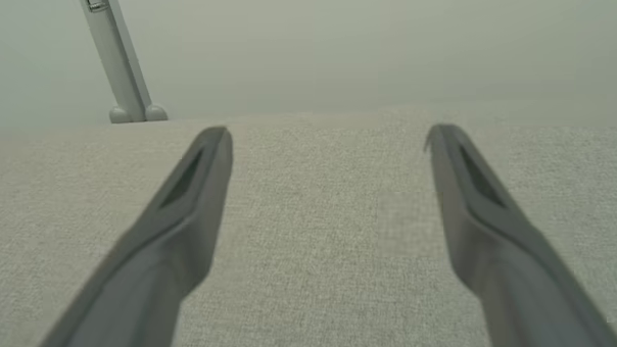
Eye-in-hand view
Between the point at (157, 283) and the point at (582, 116), the greater distance from the camera belongs to the point at (582, 116).
Measured from the camera, the point at (12, 178) sits behind the point at (208, 195) by 14 in.
The point at (468, 30) sits 26 in from the camera.
Comparing how far the point at (488, 147) and the point at (153, 263) are from the camera, the nearer is the point at (153, 263).
The distance from the point at (582, 116) to the point at (208, 195) is 16 in.
